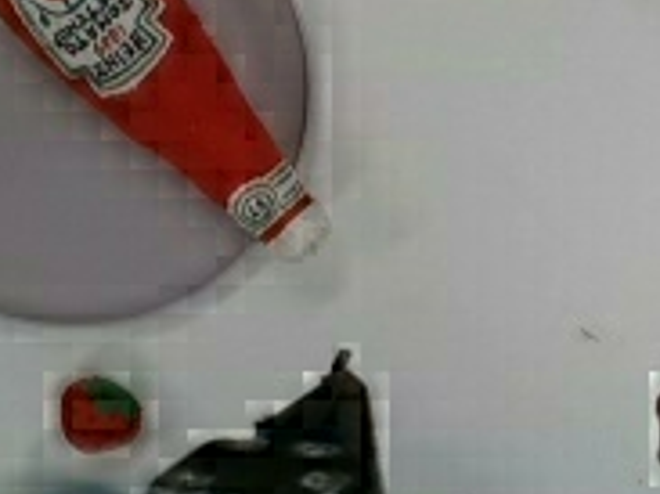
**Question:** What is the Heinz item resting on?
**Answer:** A greyish-purple plate

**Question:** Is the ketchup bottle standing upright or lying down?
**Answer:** The ketchup bottle is lying down.

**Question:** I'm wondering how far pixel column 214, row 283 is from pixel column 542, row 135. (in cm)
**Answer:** 19.2

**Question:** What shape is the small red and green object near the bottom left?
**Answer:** It is roundish, like a small ball.

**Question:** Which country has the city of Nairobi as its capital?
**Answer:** Kenya

